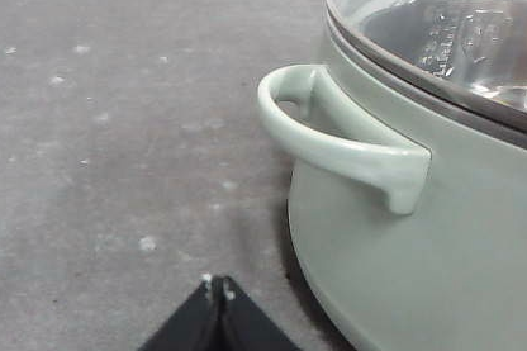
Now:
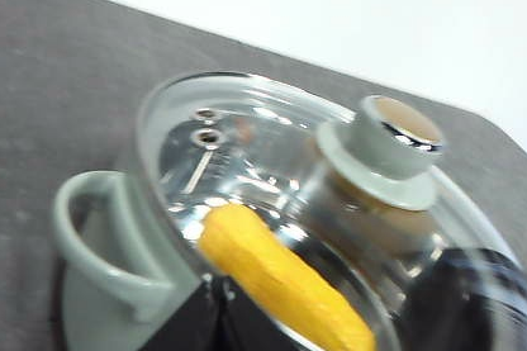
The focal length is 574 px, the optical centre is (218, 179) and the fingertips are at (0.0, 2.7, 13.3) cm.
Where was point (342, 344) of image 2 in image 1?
out of view
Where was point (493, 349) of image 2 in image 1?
out of view
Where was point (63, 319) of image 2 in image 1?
[301, 266]
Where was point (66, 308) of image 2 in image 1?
[299, 251]
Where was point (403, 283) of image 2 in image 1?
out of view
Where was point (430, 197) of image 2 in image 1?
out of view
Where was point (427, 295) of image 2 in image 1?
out of view
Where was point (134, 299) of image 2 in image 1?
[382, 178]
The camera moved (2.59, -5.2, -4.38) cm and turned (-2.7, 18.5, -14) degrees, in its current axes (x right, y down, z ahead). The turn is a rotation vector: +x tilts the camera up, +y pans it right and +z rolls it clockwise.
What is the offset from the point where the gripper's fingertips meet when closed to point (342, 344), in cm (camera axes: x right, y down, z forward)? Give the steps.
Match in image 1: out of view, so can't triangulate
Depth by eye ≈ 30.9 cm
Right of the camera = (x - centre x) × depth / focal length = (342 - 218) × 30.9 / 574 = 6.7 cm
Down from the camera = (y - centre y) × depth / focal length = (344 - 179) × 30.9 / 574 = 8.9 cm
From the fingertips = (right, down, depth) - fingertips = (6.7, 8.9, 30.9) - (0.0, 2.7, 13.3) = (6.7, 6.2, 17.6) cm
Would closing now pinch that exact spot? no
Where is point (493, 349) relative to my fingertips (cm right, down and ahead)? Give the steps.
Match in image 1: out of view, so can't triangulate
Depth by eye ≈ 28.4 cm
Right of the camera ≈ 13.5 cm
Down from the camera ≈ 8.3 cm
From the fingertips = (right, down, depth) - fingertips = (13.5, 8.3, 28.4) - (0.0, 2.7, 13.3) = (13.5, 5.6, 15.1) cm
Would closing now pinch that exact spot? no
